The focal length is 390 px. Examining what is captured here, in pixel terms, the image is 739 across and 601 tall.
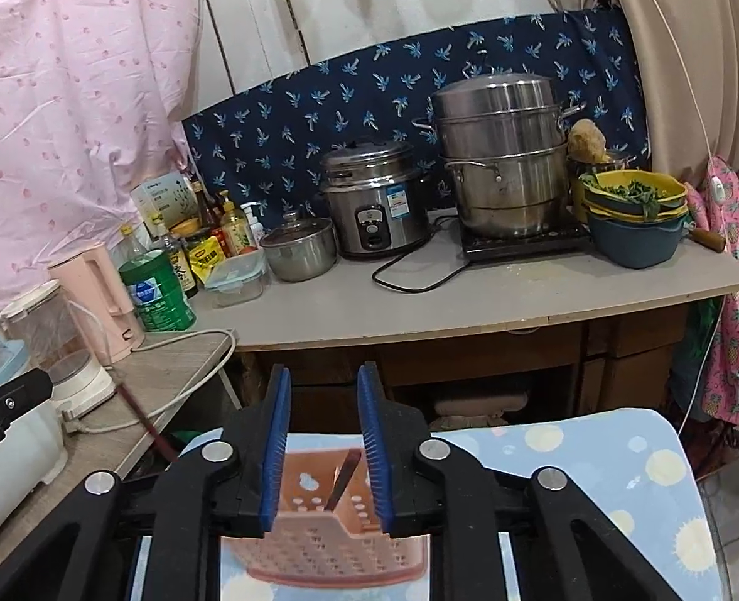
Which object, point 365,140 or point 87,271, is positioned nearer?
point 87,271

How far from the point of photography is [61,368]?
1.818ft

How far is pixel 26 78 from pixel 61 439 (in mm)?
820

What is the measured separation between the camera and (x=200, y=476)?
65 mm

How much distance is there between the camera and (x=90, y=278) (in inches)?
24.23

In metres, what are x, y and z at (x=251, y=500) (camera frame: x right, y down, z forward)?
(-0.022, 0.039, 0.065)

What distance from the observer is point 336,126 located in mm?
1056

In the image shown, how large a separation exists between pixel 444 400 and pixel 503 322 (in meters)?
0.556

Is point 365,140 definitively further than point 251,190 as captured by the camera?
No

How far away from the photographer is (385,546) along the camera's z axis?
0.269 m

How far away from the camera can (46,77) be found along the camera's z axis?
58.6cm

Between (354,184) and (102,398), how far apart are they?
687 mm

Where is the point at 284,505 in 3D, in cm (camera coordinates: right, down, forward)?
(-7.3, 18.9, 31.7)

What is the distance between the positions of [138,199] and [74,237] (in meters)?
0.308

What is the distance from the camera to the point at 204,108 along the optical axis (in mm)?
1163

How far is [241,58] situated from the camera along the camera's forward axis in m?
1.074

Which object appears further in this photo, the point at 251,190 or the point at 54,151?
the point at 251,190
